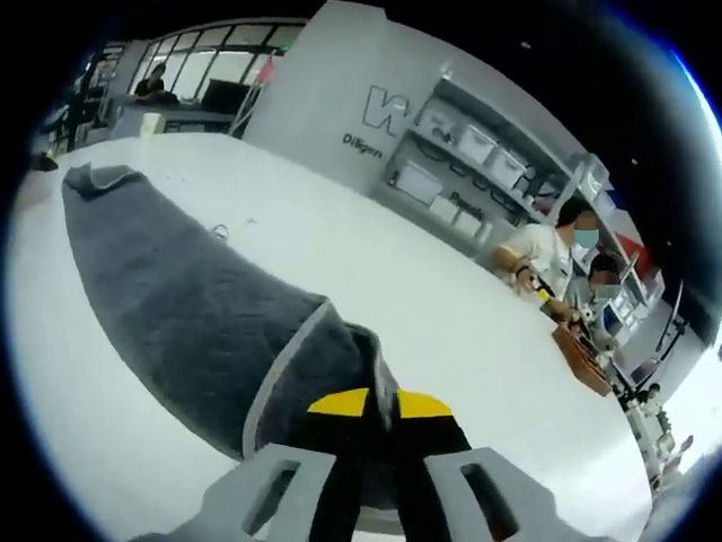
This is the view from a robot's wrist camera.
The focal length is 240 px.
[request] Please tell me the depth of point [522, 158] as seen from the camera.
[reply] Point [522, 158] lies at roughly 79.0 in from the camera.
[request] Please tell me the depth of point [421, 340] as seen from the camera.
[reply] Point [421, 340] lies at roughly 12.1 in from the camera.
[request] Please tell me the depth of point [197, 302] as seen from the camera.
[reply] Point [197, 302] lies at roughly 6.5 in from the camera.
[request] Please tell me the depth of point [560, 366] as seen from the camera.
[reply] Point [560, 366] lies at roughly 20.6 in from the camera.
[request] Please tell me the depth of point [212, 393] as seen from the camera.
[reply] Point [212, 393] lies at roughly 4.7 in from the camera.
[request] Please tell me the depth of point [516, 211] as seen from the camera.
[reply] Point [516, 211] lies at roughly 91.0 in from the camera.
